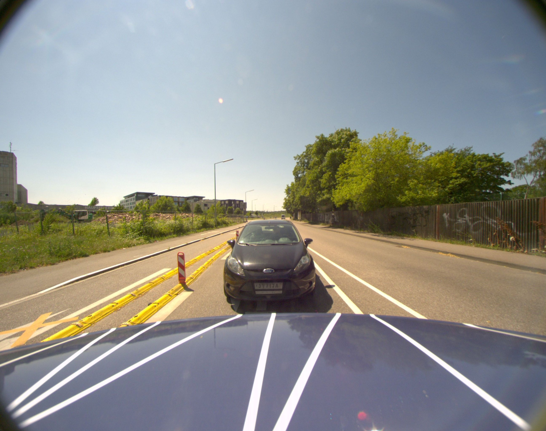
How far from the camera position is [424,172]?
49.9 ft

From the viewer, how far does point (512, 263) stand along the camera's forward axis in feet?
21.0

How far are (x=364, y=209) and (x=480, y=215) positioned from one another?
8.79m

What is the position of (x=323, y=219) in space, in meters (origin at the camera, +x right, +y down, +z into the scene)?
(7.89, 0.27, 30.75)

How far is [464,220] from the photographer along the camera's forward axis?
945 centimetres

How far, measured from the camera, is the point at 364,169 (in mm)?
14672

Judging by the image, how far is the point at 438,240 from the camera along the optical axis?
1088 cm

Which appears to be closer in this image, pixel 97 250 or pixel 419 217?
pixel 97 250

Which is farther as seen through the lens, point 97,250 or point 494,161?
point 494,161

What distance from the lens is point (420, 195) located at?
39.8 ft

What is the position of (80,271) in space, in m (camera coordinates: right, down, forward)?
(-6.07, 1.69, 6.02)

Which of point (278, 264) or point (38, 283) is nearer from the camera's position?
point (278, 264)

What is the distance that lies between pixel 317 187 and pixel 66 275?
84.0ft

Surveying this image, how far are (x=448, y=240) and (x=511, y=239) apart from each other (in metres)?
2.72

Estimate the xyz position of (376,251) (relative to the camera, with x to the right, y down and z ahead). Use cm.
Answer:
(499, 163, 930)

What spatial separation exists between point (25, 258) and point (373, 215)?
789 inches

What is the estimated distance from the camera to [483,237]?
869 cm

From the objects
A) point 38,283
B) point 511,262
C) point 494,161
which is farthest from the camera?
point 494,161

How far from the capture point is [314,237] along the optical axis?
50.1 ft

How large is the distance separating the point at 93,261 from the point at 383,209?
1789 cm

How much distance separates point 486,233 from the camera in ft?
28.2

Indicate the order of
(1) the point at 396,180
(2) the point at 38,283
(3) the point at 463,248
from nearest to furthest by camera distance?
(2) the point at 38,283 < (3) the point at 463,248 < (1) the point at 396,180

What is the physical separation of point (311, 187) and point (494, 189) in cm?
4572
